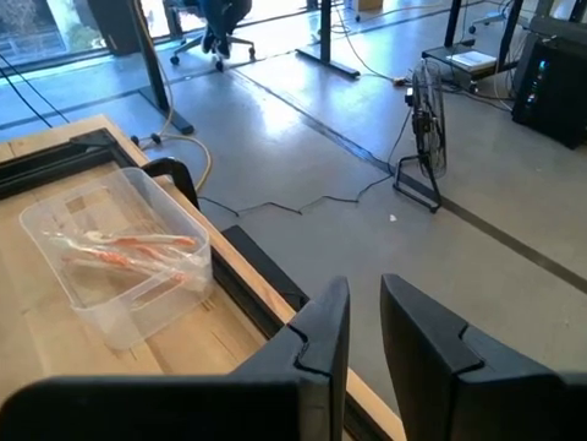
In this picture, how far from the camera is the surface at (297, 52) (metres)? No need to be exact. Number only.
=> 3.5
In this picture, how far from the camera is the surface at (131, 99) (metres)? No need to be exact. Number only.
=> 2.9
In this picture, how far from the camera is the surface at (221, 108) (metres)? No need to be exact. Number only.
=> 2.8
